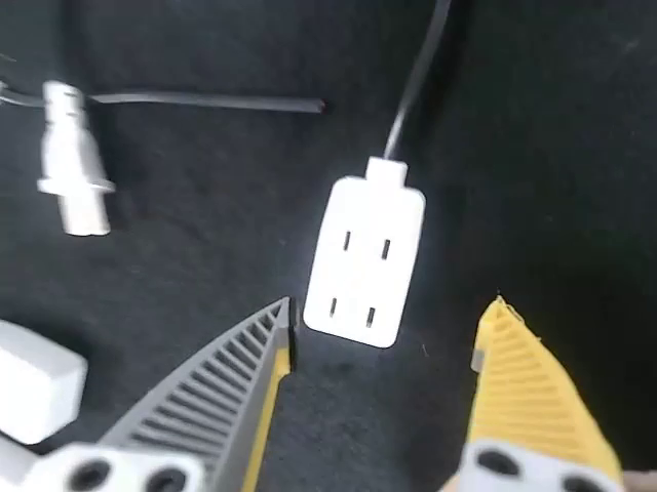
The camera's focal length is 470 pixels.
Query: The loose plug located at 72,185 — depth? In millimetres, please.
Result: 159 millimetres
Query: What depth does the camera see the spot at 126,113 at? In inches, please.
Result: 6.6 inches
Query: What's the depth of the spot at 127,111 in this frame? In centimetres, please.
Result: 16.8 centimetres
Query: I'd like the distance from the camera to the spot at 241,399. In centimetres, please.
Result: 9.2 centimetres
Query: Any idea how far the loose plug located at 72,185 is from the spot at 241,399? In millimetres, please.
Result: 108 millimetres
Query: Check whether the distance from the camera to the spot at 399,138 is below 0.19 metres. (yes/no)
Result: yes
